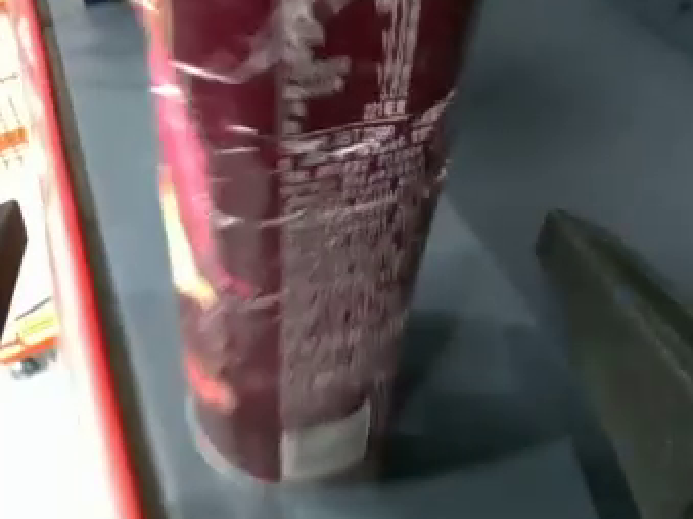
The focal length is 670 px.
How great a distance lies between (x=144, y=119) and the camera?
34.2cm

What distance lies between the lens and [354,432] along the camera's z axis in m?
0.185

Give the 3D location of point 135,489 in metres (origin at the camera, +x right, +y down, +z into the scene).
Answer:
(-0.067, 0.073, 0.204)

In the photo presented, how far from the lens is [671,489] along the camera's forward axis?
9.5 cm

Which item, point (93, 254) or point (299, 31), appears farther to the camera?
point (93, 254)

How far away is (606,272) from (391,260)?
41mm

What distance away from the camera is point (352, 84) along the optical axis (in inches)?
3.98

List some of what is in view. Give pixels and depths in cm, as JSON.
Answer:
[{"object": "can", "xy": [301, 186], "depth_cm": 11.4}]

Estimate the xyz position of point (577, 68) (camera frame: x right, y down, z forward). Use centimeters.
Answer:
(12.1, -10.3, 38.0)

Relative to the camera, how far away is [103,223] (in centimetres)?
29.0

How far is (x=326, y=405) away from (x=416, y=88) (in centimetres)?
8.9

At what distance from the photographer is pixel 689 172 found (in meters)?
0.324

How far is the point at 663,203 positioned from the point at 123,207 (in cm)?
23.7

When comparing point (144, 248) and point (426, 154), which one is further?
point (144, 248)

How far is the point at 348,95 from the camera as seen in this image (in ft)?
0.336

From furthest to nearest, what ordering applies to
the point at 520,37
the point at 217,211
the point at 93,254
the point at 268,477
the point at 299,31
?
the point at 520,37 → the point at 93,254 → the point at 268,477 → the point at 217,211 → the point at 299,31

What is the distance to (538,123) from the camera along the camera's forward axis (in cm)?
34.5

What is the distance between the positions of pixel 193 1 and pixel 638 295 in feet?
0.250
